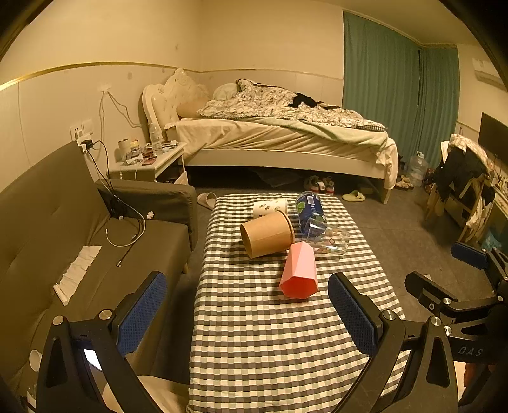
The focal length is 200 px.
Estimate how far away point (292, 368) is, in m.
0.222
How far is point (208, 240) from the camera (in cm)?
44.7
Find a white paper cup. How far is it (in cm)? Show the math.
Position in the image: (262, 208)
Opposite edges: (253, 210), (286, 205)
Size in pixels = sqrt((286 - 253)^2 + (210 - 205)^2) = 33 px
Actual size: about 8.0 cm
Depth = focal length * actual size / size in pixels = 200 * 8.0 / 33 = 48.5 cm
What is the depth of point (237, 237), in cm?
45.4
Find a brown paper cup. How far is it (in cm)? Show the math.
Position in the image: (269, 234)
Opposite edges: (261, 216), (273, 252)
Size in pixels = sqrt((273 - 261)^2 + (252 - 216)^2) = 38 px
Actual size: about 7.5 cm
Depth = focal length * actual size / size in pixels = 200 * 7.5 / 38 = 39.5 cm
